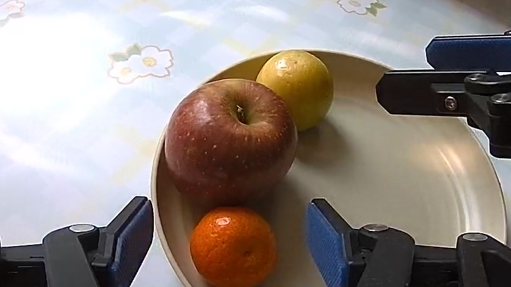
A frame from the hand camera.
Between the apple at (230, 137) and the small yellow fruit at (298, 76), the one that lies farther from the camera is the small yellow fruit.
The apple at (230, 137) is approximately 63 millimeters in width.
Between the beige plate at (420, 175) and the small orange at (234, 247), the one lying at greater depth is the beige plate.
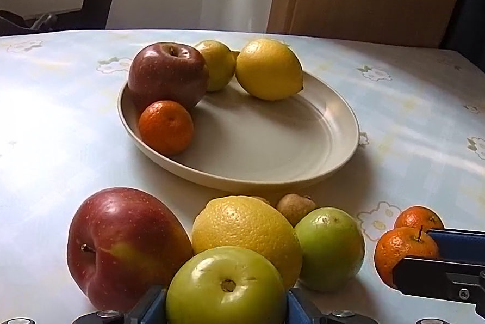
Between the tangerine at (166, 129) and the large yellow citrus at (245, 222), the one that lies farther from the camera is the tangerine.
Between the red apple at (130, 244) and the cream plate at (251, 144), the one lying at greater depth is the cream plate.
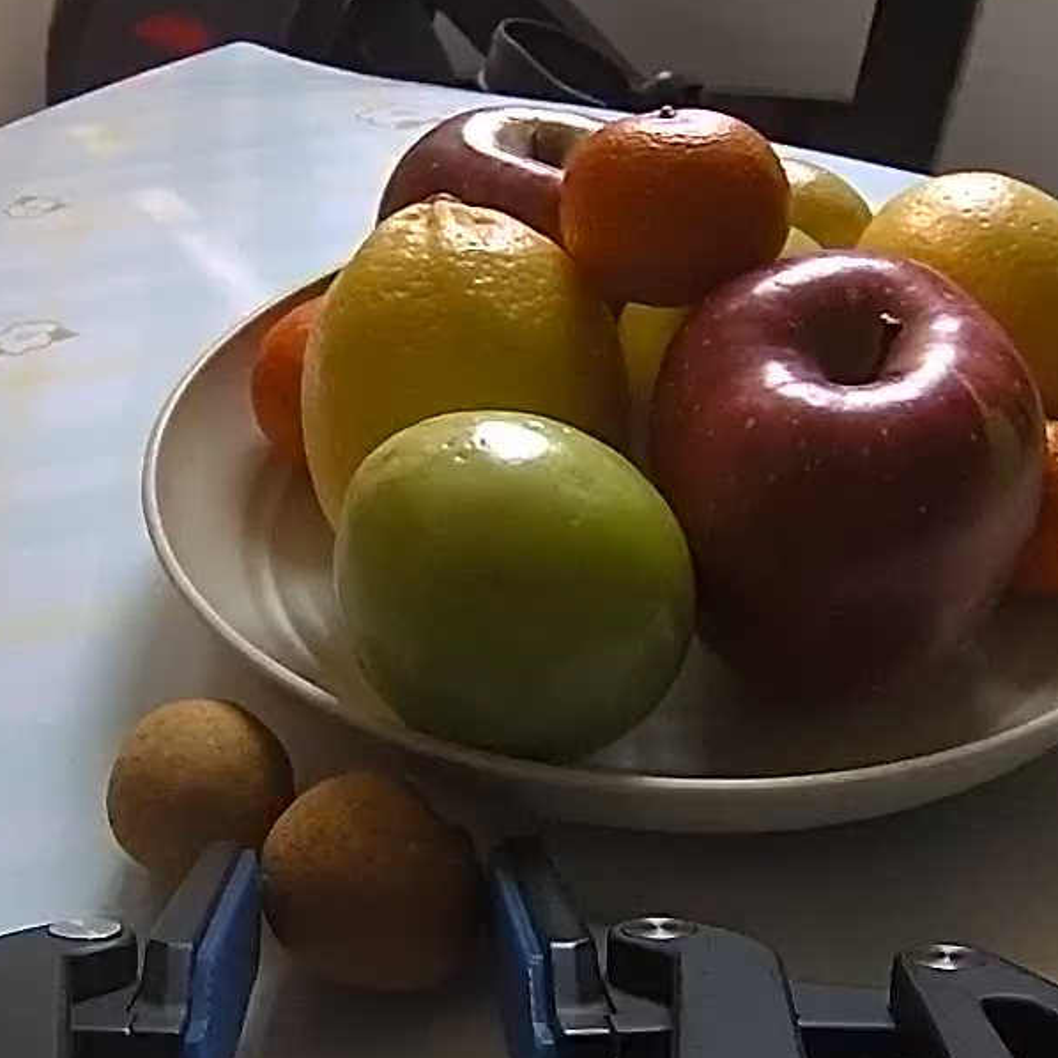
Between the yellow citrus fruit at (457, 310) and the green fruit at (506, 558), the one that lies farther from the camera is the yellow citrus fruit.
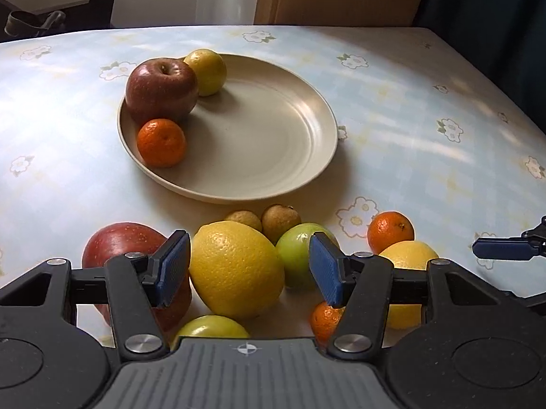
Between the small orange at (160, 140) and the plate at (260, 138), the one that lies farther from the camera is the plate.
